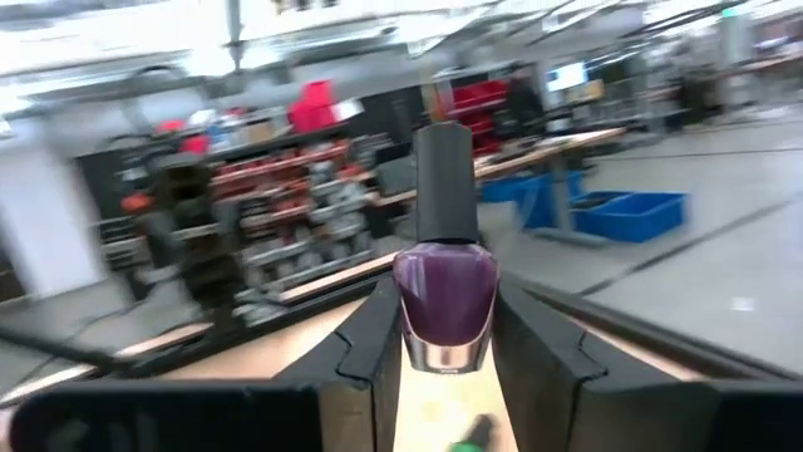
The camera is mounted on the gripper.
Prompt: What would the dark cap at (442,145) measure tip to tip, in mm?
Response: Looks like 30 millimetres.

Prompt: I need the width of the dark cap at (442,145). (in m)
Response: I'd say 0.014 metres.

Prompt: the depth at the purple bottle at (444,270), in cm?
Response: 9.3 centimetres from the camera.

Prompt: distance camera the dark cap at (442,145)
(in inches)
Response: Looks like 3.9 inches.

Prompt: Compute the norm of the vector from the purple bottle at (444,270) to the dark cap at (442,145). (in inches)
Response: Just about 1.2 inches.

